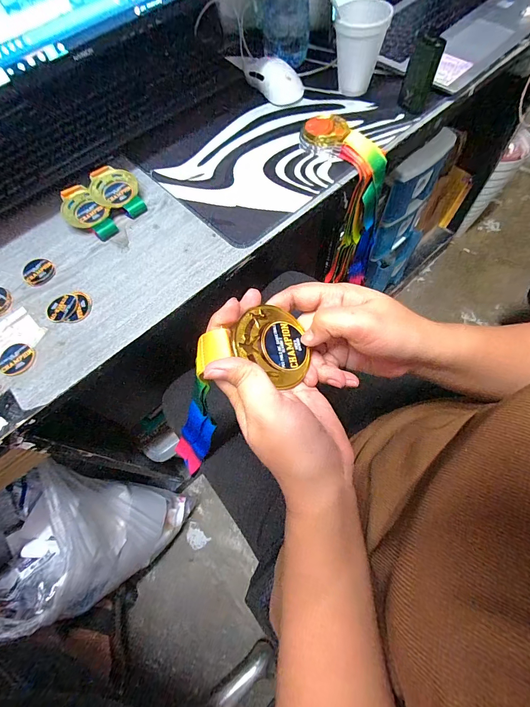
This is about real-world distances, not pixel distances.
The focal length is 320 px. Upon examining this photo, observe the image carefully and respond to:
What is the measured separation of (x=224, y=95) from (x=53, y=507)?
705 mm

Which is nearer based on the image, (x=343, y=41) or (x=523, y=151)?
(x=343, y=41)

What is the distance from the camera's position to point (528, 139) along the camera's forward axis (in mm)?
967

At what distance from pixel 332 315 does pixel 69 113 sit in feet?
1.76

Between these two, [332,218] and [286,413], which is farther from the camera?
[332,218]

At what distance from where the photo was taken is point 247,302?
23.9 centimetres

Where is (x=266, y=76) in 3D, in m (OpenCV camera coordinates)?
(0.002, -0.441, 0.517)

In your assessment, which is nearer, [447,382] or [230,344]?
[230,344]

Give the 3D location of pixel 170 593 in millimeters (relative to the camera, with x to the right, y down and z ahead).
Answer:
(-242, 615, 831)

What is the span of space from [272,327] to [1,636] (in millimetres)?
566

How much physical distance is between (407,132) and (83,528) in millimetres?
801

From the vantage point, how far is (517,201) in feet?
4.20

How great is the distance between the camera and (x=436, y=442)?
0.29 metres

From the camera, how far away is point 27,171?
18.46 inches

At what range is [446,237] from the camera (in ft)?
3.71

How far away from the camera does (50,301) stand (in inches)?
15.56

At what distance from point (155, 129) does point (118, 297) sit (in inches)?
12.65

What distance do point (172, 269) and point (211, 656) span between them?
89.7cm

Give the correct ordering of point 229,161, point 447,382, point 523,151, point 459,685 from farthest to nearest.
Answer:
point 523,151, point 229,161, point 447,382, point 459,685

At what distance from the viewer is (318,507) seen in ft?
0.65

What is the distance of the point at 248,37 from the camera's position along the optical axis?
599 millimetres

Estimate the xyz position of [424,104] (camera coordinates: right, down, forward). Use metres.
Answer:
(0.246, -0.382, 0.498)

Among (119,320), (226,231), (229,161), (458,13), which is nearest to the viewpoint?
(119,320)
